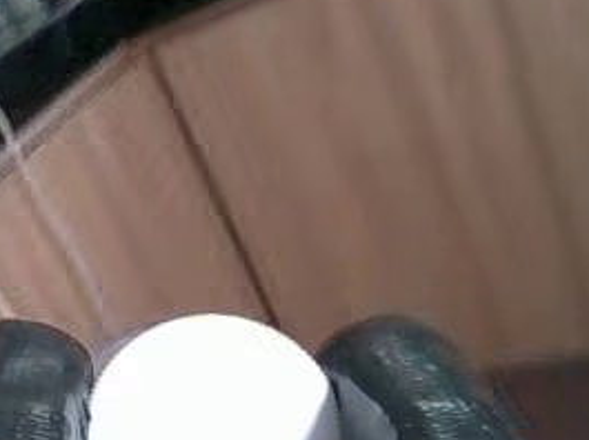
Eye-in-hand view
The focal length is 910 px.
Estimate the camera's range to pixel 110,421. 8.6 centimeters.
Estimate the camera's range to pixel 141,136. 123.2 centimeters.
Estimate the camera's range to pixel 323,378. 9.3 centimeters.
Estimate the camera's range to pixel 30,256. 97.3 centimeters.
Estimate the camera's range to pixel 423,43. 122.1 centimeters.
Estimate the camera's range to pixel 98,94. 116.5 centimeters.
